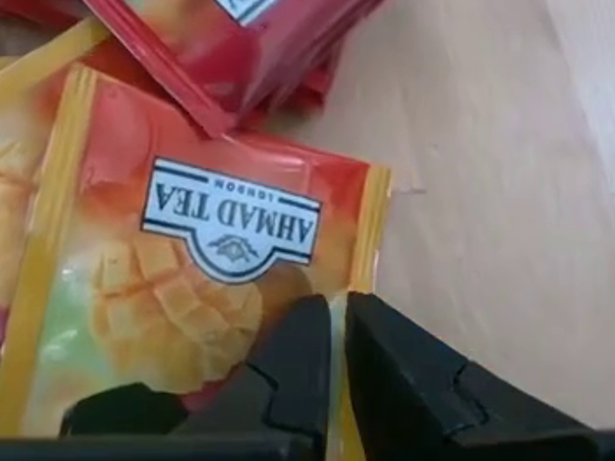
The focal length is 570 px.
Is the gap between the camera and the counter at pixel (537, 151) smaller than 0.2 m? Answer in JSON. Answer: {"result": true}
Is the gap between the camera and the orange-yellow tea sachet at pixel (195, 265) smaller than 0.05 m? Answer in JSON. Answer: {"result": false}
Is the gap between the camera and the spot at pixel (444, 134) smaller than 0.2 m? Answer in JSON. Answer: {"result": true}
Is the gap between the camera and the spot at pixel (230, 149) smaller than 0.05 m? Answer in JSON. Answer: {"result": false}
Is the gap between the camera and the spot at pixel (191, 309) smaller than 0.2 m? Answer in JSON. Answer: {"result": true}
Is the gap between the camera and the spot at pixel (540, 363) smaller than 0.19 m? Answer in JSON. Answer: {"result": true}
